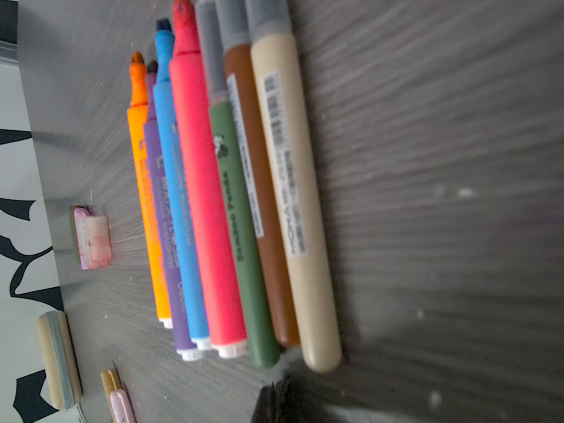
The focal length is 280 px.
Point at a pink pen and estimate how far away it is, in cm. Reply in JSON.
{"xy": [121, 406], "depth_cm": 26.4}
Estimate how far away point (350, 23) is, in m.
0.063
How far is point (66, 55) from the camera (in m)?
0.267
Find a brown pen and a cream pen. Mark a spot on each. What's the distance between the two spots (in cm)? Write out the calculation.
Brown pen: pixel (230, 6), depth ~ 7.7 cm
Cream pen: pixel (275, 59), depth ~ 6.7 cm
Difference in the image plane ~ 2.3 cm
Depth difference = 7.7 - 6.7 = 1.0 cm
Distance = sqrt(difference in the image plane**2 + depth difference**2) = sqrt(2.3**2 + 1.0**2) = 2.5 cm
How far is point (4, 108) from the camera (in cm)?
59.4
